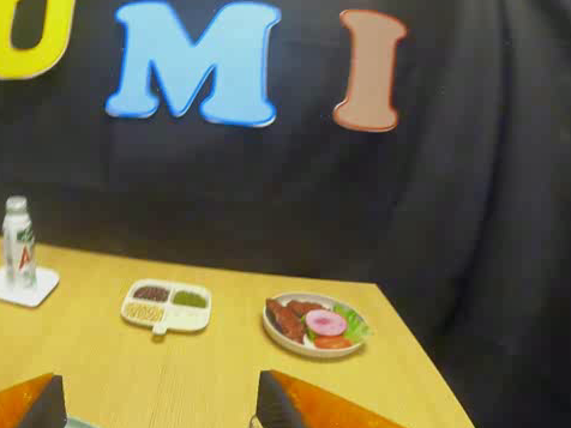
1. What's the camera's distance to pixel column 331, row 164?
Somewhere near 28.8 inches.
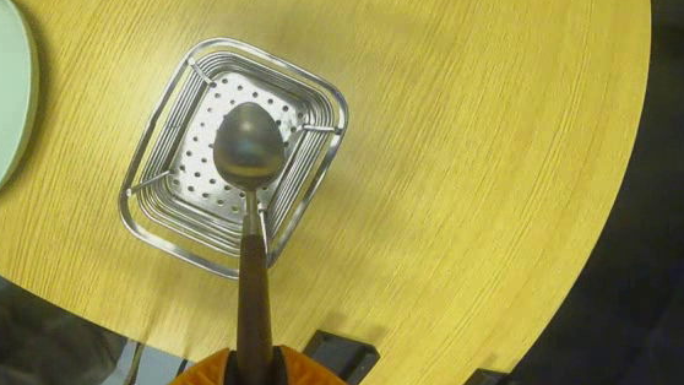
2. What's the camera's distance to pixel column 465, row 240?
Somewhere near 11.8 inches.
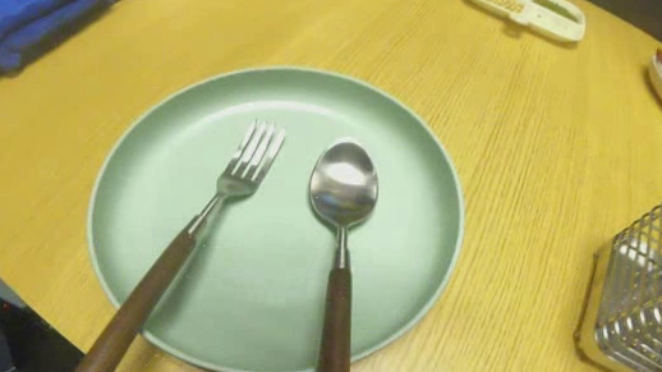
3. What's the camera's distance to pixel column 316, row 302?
Somewhere near 8.0 inches.
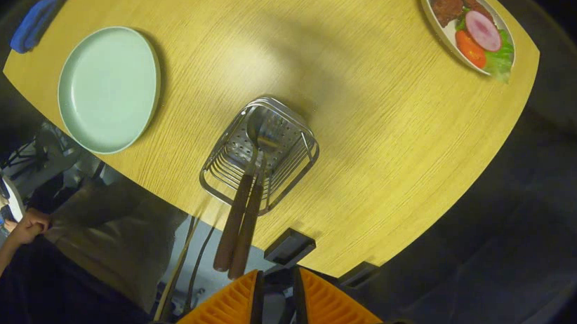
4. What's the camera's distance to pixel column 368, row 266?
Somewhere near 14.5 inches.
